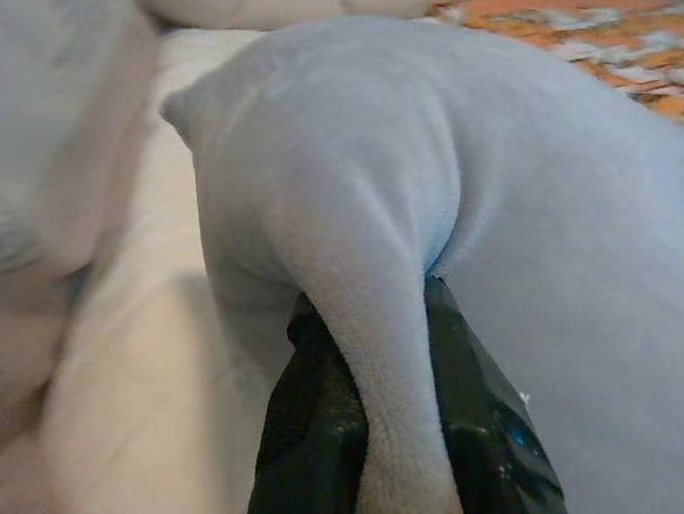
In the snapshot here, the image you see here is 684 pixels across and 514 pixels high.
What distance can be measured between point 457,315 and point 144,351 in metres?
0.345

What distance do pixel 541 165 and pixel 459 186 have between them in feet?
0.090

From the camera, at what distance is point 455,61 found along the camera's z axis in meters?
0.128

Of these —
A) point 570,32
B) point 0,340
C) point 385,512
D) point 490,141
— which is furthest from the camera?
point 570,32

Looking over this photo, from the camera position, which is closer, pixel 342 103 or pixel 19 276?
pixel 342 103

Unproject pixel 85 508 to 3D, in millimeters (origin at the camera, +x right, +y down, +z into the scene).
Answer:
(-156, 153, 280)

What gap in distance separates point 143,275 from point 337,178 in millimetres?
399

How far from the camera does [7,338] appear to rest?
0.280m

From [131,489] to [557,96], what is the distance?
31.1cm

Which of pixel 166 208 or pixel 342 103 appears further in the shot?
pixel 166 208

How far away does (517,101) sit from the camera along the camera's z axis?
12.1 cm

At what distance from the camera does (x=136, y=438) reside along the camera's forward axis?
31.1cm

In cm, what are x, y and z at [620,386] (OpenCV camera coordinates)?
(5.5, 2.6, 9.2)

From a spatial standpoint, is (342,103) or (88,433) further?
(88,433)

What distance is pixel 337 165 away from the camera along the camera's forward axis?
8.0 centimetres

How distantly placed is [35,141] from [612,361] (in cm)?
43.7

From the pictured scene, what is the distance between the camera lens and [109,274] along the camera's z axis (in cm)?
43.3

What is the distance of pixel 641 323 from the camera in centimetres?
9.8

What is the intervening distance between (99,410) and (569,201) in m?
0.336

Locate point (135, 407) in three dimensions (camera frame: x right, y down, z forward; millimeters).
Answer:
(-146, 107, 328)

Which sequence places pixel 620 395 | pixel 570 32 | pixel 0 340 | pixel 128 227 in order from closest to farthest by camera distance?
pixel 620 395 → pixel 0 340 → pixel 128 227 → pixel 570 32

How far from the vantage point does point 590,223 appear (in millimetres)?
110

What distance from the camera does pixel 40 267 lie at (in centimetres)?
33.2
